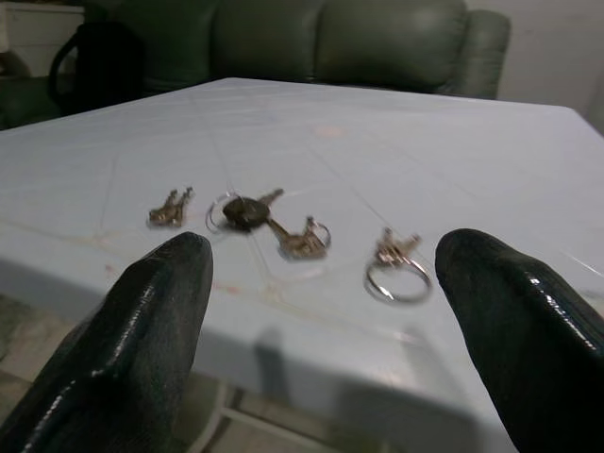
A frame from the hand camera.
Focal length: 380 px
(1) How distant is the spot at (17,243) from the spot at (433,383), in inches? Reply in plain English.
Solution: The spot at (433,383) and the spot at (17,243) sit about 10.5 inches from each other.
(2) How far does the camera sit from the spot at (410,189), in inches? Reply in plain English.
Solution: The range from the camera to the spot at (410,189) is 13.9 inches.
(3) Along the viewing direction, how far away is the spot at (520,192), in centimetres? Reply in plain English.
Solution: Along the camera's viewing axis, the spot at (520,192) is 35.6 centimetres out.
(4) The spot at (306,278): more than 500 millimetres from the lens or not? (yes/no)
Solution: no
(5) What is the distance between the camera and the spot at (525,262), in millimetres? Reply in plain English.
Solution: From the viewpoint of this photo, the spot at (525,262) is 73 millimetres away.
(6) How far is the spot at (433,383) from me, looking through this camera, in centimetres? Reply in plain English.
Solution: The spot at (433,383) lies at roughly 16.5 centimetres from the camera.
